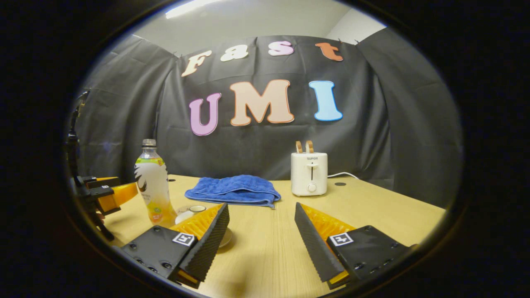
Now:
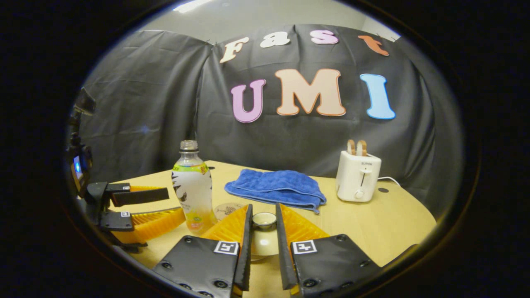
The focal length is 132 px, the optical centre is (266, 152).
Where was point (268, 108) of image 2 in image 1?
[223, 120]
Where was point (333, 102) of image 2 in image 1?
[282, 110]
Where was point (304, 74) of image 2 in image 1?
[256, 86]
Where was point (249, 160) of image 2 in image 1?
[207, 171]
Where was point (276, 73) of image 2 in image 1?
[231, 87]
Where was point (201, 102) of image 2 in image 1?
[161, 116]
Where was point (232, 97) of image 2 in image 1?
[190, 111]
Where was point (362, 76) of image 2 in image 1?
[310, 83]
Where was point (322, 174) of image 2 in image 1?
[278, 177]
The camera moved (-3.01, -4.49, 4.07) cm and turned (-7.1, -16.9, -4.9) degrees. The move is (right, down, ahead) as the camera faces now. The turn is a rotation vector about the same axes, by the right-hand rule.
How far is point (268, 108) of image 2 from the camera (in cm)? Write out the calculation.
In image 1: (223, 120)
Lens distortion: too large to triangulate
Depth ≈ 76.6 cm
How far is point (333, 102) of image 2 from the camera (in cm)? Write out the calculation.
In image 1: (282, 110)
Lens distortion: too large to triangulate
Depth ≈ 59.7 cm
